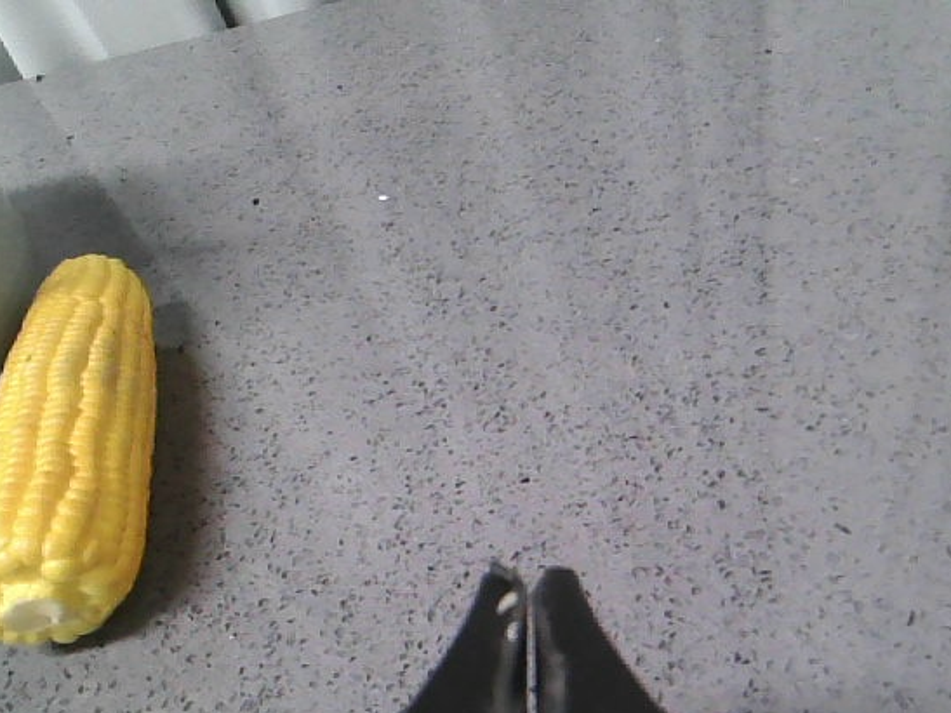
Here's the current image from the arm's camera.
To line up with the corn, the gripper must shift left.
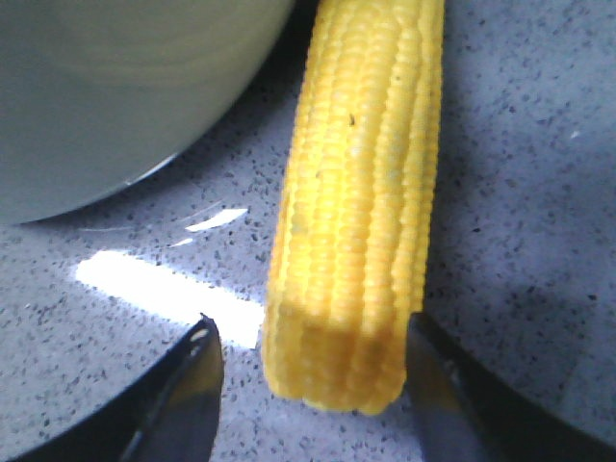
To line up with the corn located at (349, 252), the gripper must shift right.
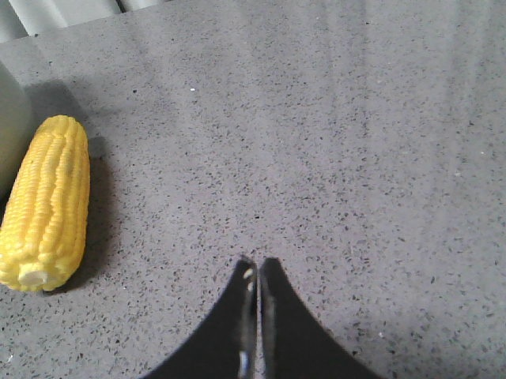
To line up with the corn, the gripper must shift left.
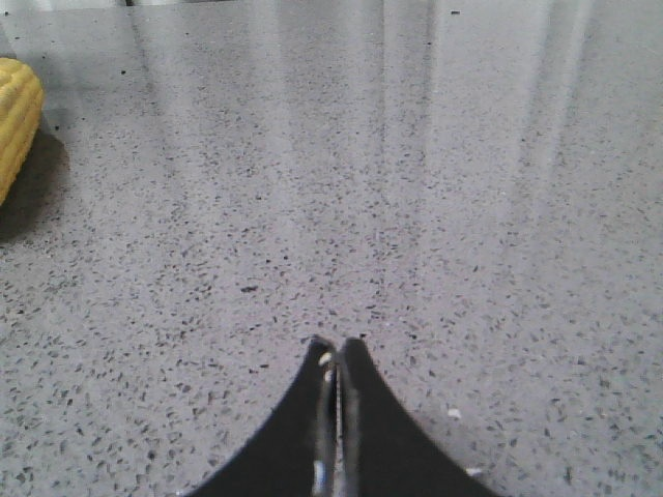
To line up with the corn, the gripper must shift left.
